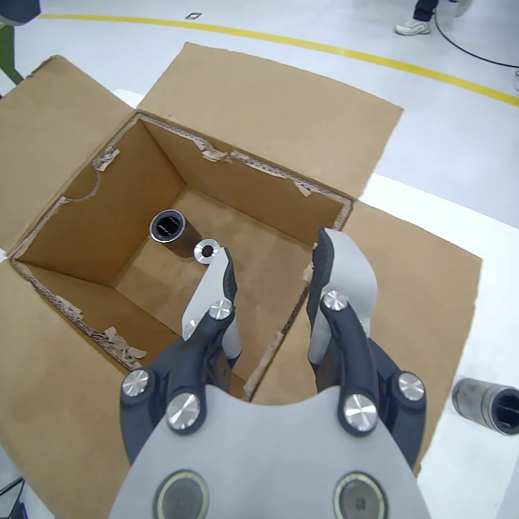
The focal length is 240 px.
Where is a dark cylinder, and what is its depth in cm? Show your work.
Location: (166, 229)
Edge pixels: (166, 247), (185, 218)
Span in the image = √((185 − 166)² + (247 − 218)²) = 35 px
Physical span ≈ 4.7 cm
Distance = focal length × physical span / span in the image = 240 × 4.7 / 35 = 32.2 cm
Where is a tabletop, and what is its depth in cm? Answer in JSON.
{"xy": [507, 294], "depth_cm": 33.2}
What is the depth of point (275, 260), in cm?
36.7
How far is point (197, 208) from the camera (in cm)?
41.0
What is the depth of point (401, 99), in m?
1.285
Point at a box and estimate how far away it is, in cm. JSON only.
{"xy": [281, 102], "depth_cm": 25.7}
